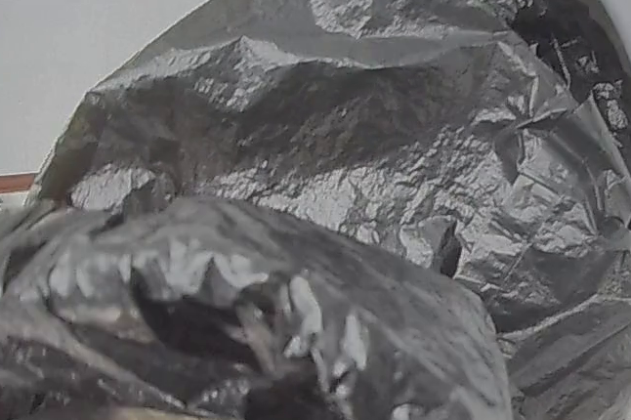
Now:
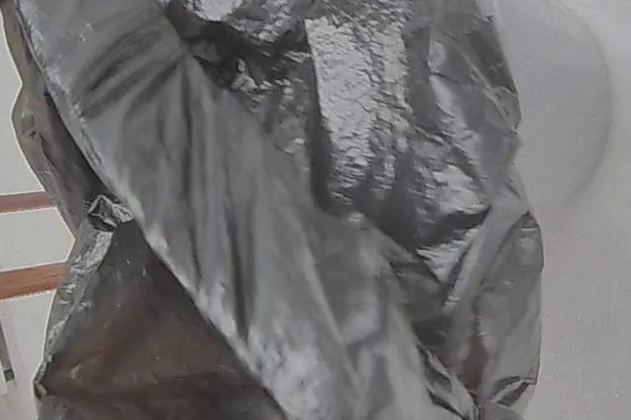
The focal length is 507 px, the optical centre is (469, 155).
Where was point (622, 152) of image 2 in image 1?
out of view
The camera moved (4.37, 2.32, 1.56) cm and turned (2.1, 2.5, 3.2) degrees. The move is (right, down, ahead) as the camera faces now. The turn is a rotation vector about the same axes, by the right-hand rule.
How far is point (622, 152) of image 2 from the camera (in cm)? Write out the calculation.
Match in image 1: out of view, so can't triangulate
Estimated depth ≈ 35.1 cm
